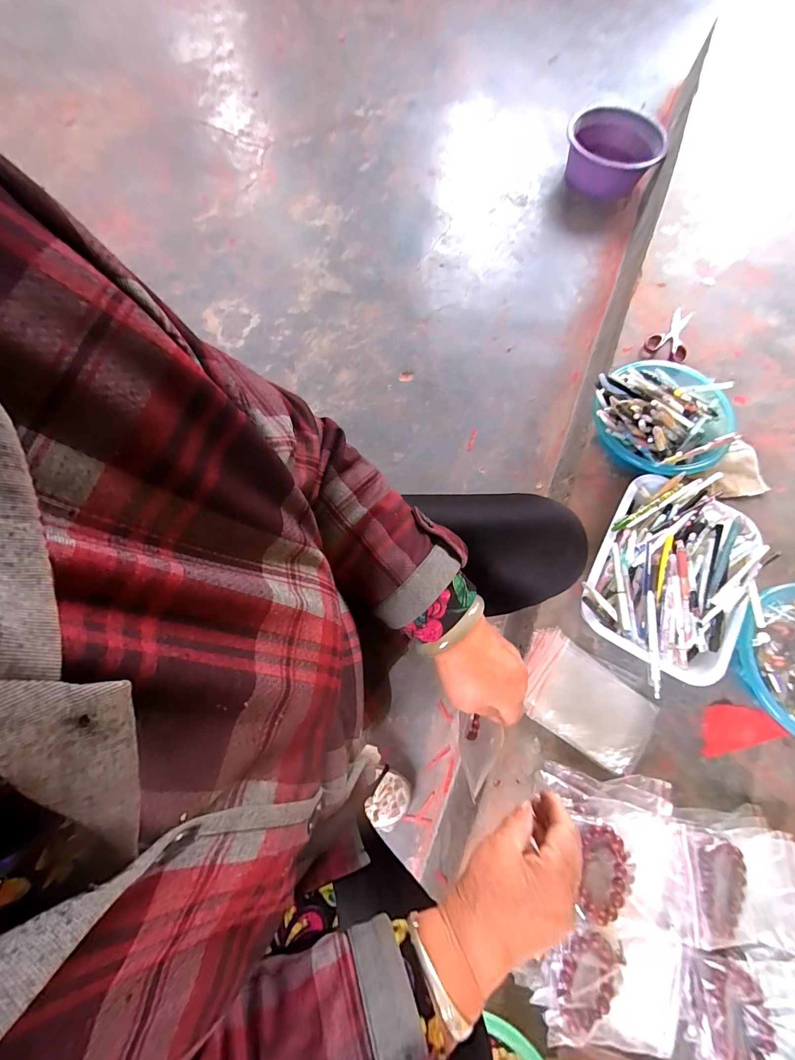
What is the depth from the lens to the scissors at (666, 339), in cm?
82.2
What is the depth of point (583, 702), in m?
0.573
